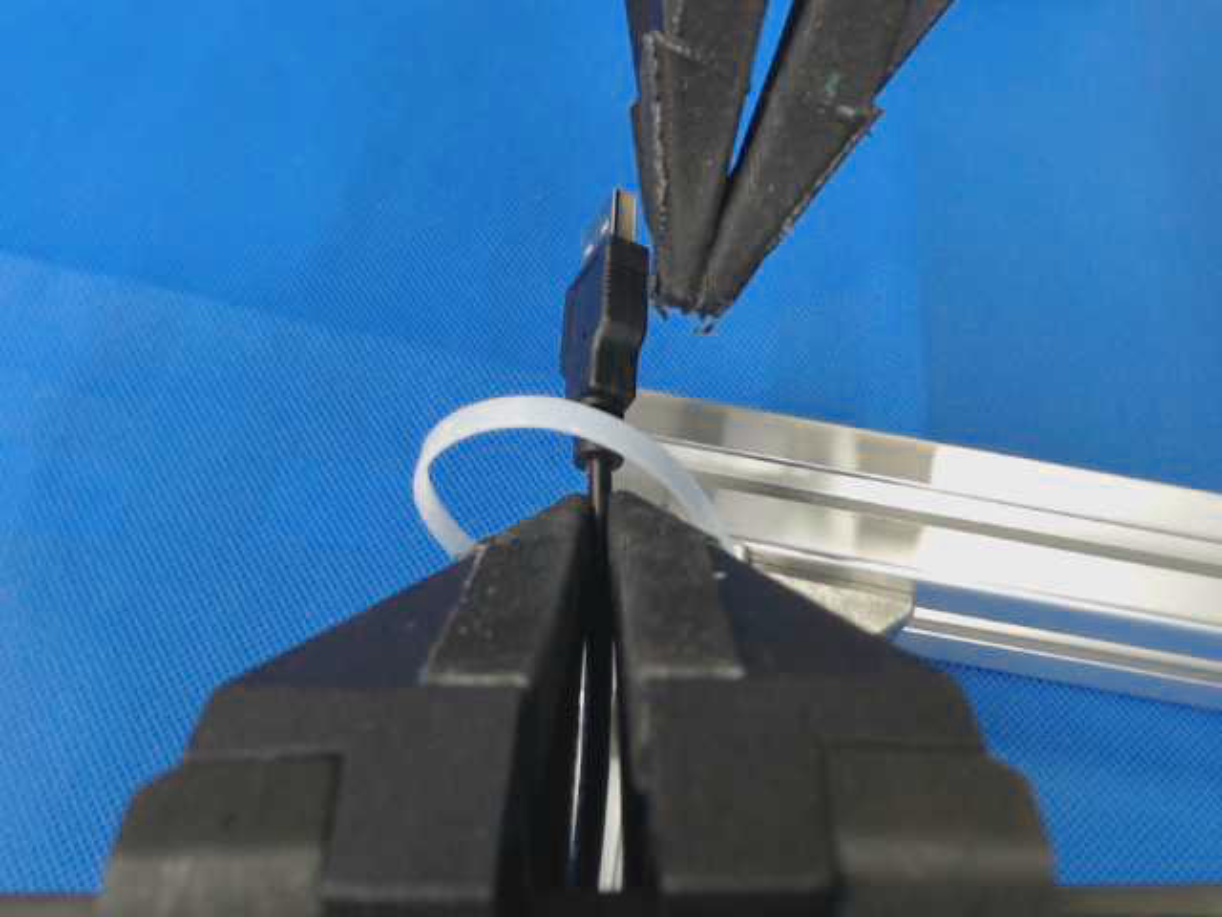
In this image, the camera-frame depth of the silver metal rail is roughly 20.6 centimetres.
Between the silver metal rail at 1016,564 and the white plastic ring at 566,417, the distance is 9.7 centimetres.
